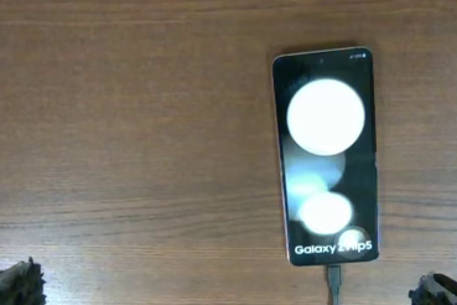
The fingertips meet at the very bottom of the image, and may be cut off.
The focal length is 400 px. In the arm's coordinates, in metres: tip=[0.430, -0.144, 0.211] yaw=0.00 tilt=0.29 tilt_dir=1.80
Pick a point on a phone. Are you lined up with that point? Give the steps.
Phone: pixel (325, 106)
Where the gripper would land: (254, 144)
Error right in the image ≈ 0.051 m
Error up in the image ≈ 0.031 m
Image right, in the arm's axes = (cos(yaw), sin(yaw)) = (cos(0.00), sin(0.00)) = (1.000, 0.000)
Image up, in the arm's axes = (-sin(yaw), cos(yaw)) = (0.000, 1.000)
Move = error right × image right + error up × image up = 0.051 × (1.000, 0.000) + 0.031 × (0.000, 1.000) = (0.051, 0.031) m
New position = tip + move = (0.430, -0.144) + (0.051, 0.031) = (0.481, -0.113) m
Length of the move = √(0.051² + 0.031²) = 0.060 m
Lined up (within 0.02 m)? 0.060 ≥ 0.02, so no
